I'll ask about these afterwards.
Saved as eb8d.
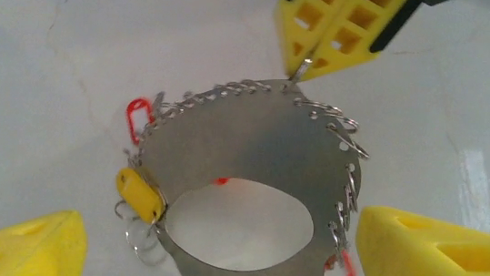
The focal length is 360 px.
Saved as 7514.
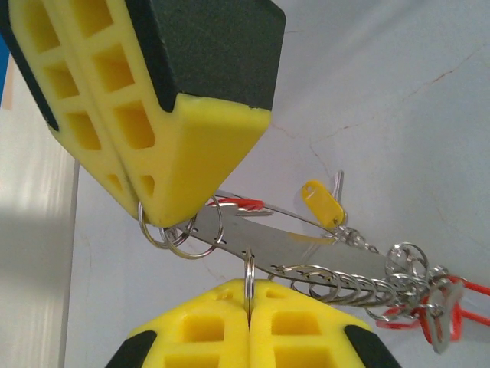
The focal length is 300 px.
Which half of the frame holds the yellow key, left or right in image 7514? right
